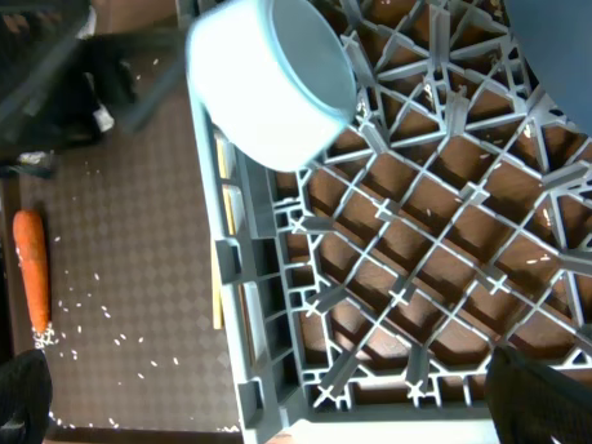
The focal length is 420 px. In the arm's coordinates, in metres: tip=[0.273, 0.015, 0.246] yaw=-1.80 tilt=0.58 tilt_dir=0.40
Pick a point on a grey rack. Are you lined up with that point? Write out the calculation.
Grey rack: pixel (293, 389)
Spot straight below the gripper: (389, 285)
Error right in the image ≈ -0.074 m
Error up in the image ≈ -0.084 m
Image right, in the arm's axes = (cos(yaw), sin(yaw)) = (cos(-1.80), sin(-1.80)) = (-0.227, -0.974)
Image up, in the arm's axes = (-sin(yaw), cos(yaw)) = (0.974, -0.227)
Move = error right × image right + error up × image up = -0.074 × (-0.227, -0.974) + (-0.084) × (0.974, -0.227) = (-0.065, 0.091) m
Goal = tip + move = (0.273, 0.015) + (-0.065, 0.091) = (0.208, 0.106) m
Distance to move = √((-0.065)² + 0.091²) = 0.112 m
Lined up (within 0.02 m)? 0.112 ≥ 0.02, so no
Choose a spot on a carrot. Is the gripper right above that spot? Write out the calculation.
Carrot: pixel (29, 234)
Spot straight below the gripper: (389, 285)
Error right in the image ≈ -0.373 m
Error up in the image ≈ 0.041 m
Image right, in the arm's axes = (cos(yaw), sin(yaw)) = (cos(-1.80), sin(-1.80)) = (-0.227, -0.974)
Image up, in the arm's axes = (-sin(yaw), cos(yaw)) = (0.974, -0.227)
Move = error right × image right + error up × image up = -0.373 × (-0.227, -0.974) + 0.041 × (0.974, -0.227) = (0.125, 0.354) m
Goal = tip + move = (0.273, 0.015) + (0.125, 0.354) = (0.398, 0.369) m
Distance to move = √(0.125² + 0.354²) = 0.375 m
Lined up (within 0.02 m)? 0.375 ≥ 0.02, so no
